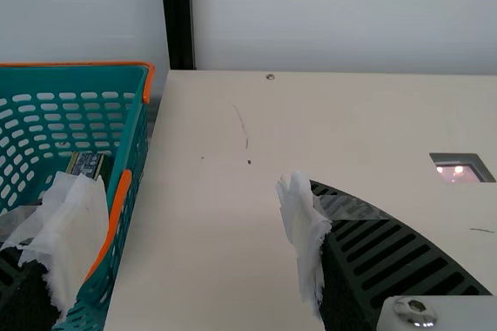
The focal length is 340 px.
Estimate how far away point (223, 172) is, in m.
0.422
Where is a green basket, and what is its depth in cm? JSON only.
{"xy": [133, 116], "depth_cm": 38.5}
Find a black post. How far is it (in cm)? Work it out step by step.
Location: (177, 30)
Edge pixels: (165, 28), (192, 26)
Apparent span = √((192 − 165)² + (28 − 26)²) = 27 px
Real span ≈ 4.3 cm
Distance from the camera = focal length × real span / apparent span = 340 × 4.3 / 27 = 54.1 cm
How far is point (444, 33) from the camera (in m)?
0.555
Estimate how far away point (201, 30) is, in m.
0.579
